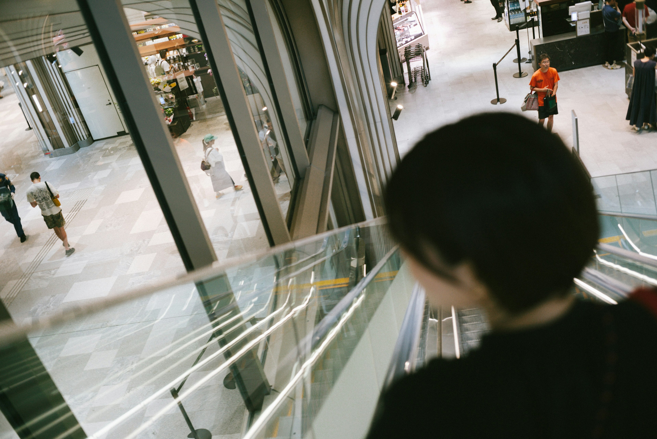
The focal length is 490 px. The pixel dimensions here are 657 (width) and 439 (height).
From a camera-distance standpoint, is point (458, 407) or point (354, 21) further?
point (354, 21)

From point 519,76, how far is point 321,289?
531 inches

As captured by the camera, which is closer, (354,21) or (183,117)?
(183,117)

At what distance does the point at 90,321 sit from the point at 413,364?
4.73ft

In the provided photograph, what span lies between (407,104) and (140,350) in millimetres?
14599

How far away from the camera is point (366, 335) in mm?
3137

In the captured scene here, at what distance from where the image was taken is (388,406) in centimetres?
65

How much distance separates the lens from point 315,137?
322 inches

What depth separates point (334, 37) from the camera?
8977 millimetres

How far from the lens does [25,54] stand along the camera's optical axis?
2455mm

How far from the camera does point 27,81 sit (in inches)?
96.3

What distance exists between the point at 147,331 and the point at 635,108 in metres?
11.4

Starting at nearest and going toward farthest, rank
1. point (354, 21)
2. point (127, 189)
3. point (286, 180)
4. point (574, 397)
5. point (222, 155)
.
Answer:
point (574, 397) → point (127, 189) → point (222, 155) → point (286, 180) → point (354, 21)

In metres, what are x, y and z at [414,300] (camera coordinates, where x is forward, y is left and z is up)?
(3.17, -0.56, -0.52)

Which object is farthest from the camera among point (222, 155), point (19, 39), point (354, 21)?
point (354, 21)

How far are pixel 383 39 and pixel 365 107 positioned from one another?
668 centimetres

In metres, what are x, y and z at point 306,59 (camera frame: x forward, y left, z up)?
(8.83, 0.40, 2.90)

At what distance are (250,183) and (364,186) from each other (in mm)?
5477

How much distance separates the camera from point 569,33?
48.3 feet

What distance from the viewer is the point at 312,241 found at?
3.89 metres

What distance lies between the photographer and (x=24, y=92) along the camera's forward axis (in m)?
2.40

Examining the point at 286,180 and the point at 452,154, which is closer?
the point at 452,154

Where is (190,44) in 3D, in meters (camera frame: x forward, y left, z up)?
(4.30, 1.22, 1.55)
